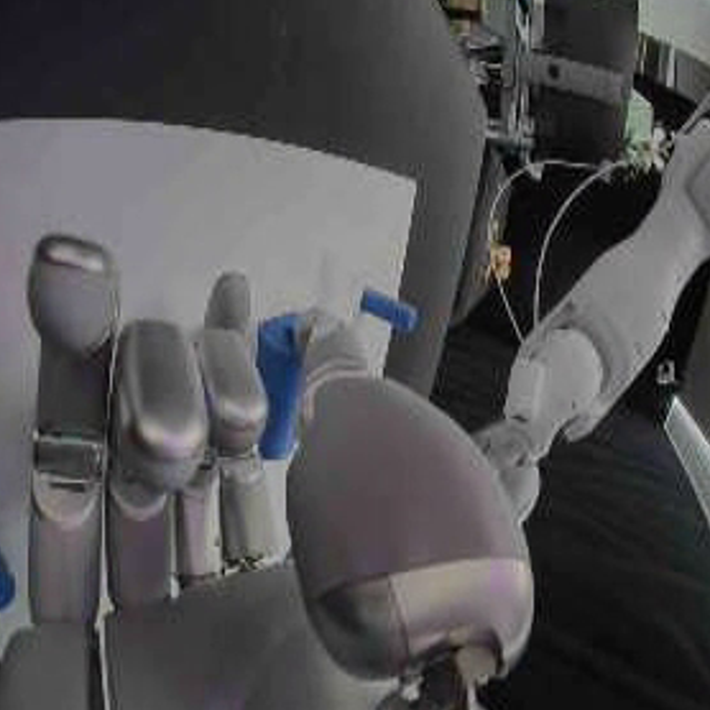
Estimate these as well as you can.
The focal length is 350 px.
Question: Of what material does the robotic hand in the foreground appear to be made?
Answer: Metal or metallic-looking plastic

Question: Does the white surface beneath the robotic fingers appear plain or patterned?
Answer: Plain

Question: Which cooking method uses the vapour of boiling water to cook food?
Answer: Steaming

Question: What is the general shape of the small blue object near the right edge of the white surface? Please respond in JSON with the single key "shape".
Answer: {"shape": "cylinder"}

Question: In terms of distance to the camera, which is greater: the spot at pixel 386,307 or the cylinder located at 279,386?
Answer: The spot at pixel 386,307

Question: How much farther into the scene does the spot at pixel 489,407 lie than the spot at pixel 407,228?
Answer: 192.8 cm

Question: Estimate how far the spot at pixel 386,307 lies from the cylinder located at 279,386 in the physical scene.
Answer: 12.5 cm

